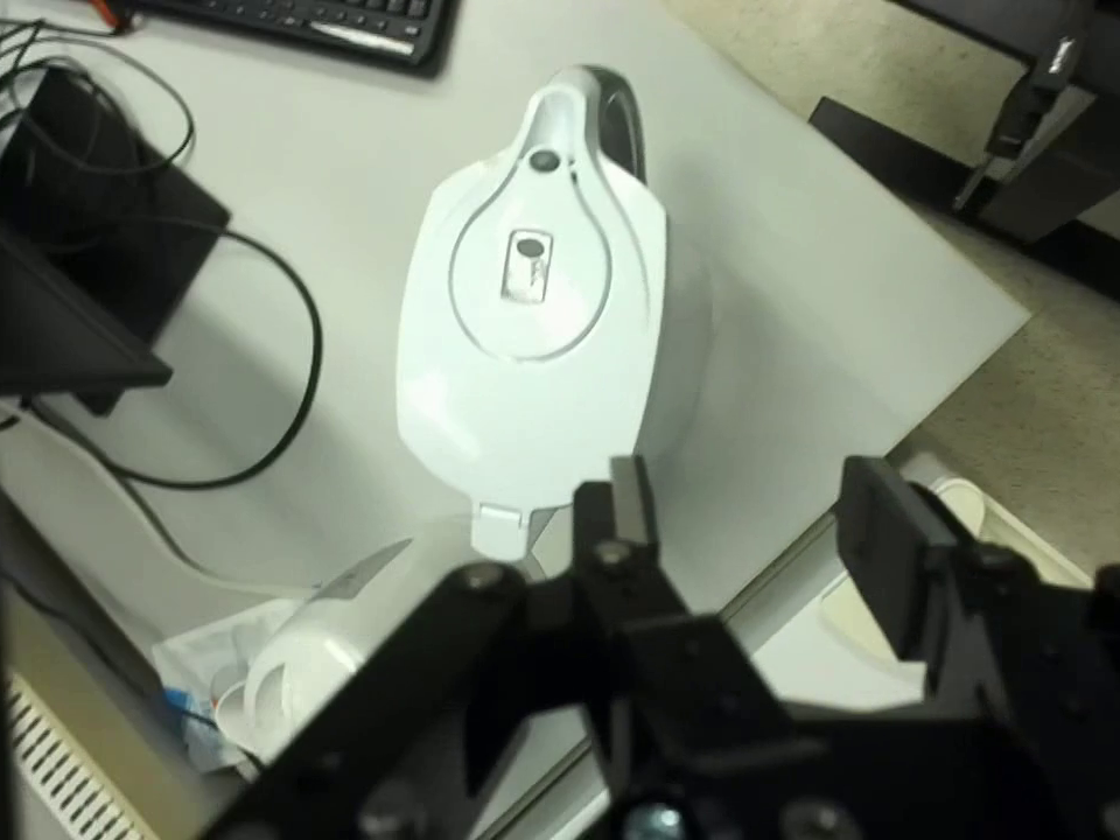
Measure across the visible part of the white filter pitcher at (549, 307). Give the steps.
Real size ~ 18.1 cm
Opposite edges: (397, 418), (668, 222)
Apparent size = sqrt((668 - 397)**2 + (418 - 222)**2) = 334 px
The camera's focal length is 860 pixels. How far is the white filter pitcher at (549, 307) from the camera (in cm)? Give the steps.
Distance from the camera = focal length * real size / apparent size = 860 * 18.1 / 334 = 46.6 cm
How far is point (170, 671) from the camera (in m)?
0.835
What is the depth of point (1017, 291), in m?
1.460
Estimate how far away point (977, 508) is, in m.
0.503
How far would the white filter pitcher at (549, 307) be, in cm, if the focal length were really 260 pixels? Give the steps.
Distance from the camera = focal length * real size / apparent size = 260 * 18.1 / 334 = 14.1 cm
